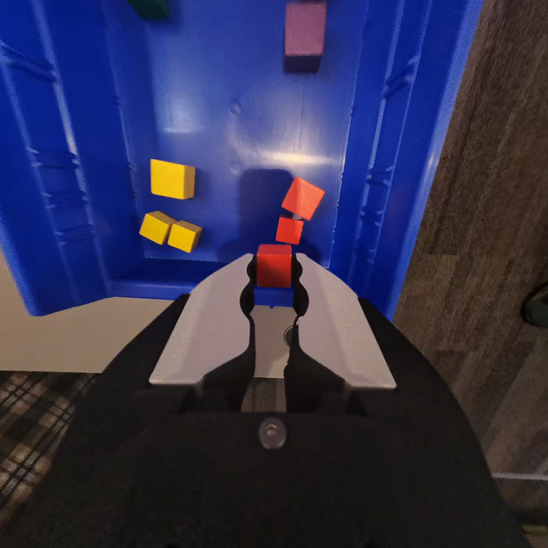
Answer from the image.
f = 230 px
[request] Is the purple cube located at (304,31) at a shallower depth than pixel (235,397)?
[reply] yes
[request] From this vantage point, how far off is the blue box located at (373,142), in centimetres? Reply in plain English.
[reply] Measured from the camera, the blue box located at (373,142) is 14.4 centimetres away.
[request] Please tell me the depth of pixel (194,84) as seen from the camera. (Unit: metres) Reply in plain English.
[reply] Pixel (194,84) is at a depth of 0.175 metres.
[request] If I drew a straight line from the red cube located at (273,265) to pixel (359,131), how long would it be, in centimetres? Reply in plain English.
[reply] Measured in 3D, the distance from the red cube located at (273,265) to pixel (359,131) is 12.0 centimetres.
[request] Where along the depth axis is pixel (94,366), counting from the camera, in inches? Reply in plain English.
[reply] Pixel (94,366) lies at roughly 11.4 inches from the camera.
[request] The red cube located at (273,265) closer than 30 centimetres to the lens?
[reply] yes
